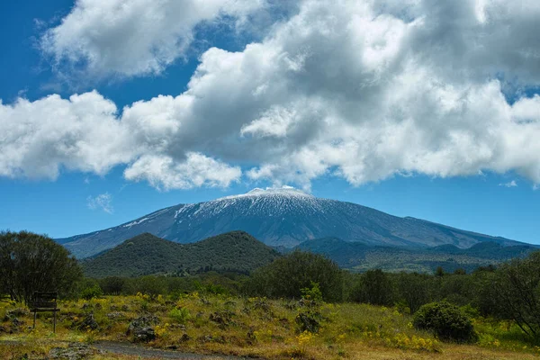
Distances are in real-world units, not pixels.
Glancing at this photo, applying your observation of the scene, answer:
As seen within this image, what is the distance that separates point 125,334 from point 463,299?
69.2 meters

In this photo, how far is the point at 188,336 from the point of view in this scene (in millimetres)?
23938

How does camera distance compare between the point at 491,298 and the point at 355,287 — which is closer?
the point at 491,298

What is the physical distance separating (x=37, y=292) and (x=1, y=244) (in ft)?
89.7

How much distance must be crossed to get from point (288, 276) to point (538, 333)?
104ft

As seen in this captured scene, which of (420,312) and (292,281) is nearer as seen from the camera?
(420,312)

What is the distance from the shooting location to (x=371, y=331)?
1107 inches

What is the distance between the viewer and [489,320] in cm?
4019

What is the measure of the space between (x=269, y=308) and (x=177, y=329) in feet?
28.7

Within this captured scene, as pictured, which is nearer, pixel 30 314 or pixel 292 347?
pixel 292 347

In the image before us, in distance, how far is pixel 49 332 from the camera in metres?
24.5

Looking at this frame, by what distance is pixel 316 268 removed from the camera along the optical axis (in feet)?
187

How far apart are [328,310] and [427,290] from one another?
55339mm

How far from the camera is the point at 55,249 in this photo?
48.4m

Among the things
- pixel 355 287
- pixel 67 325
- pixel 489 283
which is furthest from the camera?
pixel 355 287

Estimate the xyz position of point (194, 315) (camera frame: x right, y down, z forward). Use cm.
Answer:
(-546, 984, 2783)

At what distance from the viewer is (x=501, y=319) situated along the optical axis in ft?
116

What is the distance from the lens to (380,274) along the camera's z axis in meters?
71.1

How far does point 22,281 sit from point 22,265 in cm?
187

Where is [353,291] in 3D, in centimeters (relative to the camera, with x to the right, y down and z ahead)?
(1572, 2099, 7231)

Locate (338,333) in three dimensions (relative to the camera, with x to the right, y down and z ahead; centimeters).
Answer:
(493, 1099, 2744)

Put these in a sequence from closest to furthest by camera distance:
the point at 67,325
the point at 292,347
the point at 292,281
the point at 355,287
1. the point at 292,347
2. the point at 67,325
3. the point at 292,281
4. the point at 355,287

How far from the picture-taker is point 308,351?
21.4 meters
